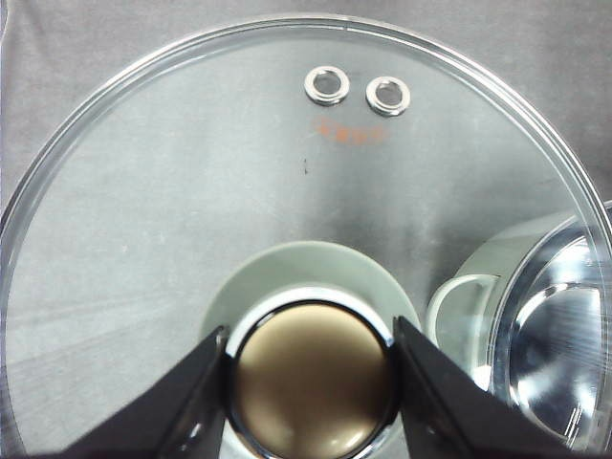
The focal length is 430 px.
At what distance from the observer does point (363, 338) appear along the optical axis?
0.288 feet

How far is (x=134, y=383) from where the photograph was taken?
1.309 ft

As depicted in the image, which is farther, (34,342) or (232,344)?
(34,342)

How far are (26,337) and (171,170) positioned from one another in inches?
8.05

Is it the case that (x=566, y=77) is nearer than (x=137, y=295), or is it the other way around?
(x=137, y=295)

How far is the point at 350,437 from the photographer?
7.1 cm

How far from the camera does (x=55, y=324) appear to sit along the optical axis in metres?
0.408

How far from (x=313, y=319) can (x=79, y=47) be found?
1.634ft

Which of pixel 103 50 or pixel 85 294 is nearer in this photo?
pixel 85 294

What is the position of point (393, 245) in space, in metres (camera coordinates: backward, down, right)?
(-0.425, 0.016, 0.074)

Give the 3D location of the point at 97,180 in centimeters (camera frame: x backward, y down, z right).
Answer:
(-43.6, -4.9, -22.1)

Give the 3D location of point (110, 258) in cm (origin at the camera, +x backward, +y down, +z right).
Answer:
(-42.1, 2.9, -20.0)

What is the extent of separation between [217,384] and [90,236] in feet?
1.299

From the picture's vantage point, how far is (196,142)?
0.444 meters

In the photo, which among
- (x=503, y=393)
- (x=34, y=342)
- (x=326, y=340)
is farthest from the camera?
(x=34, y=342)

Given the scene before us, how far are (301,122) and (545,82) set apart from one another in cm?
25.8

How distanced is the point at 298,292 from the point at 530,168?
41.5cm

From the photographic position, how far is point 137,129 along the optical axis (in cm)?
44.6

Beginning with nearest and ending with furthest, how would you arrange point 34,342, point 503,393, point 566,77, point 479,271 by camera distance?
point 503,393, point 479,271, point 34,342, point 566,77

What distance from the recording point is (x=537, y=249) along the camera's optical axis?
0.280 meters

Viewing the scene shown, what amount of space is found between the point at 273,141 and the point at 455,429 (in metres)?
0.405

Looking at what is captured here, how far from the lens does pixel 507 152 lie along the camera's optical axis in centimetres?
44.2

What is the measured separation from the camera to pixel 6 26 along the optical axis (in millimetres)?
467
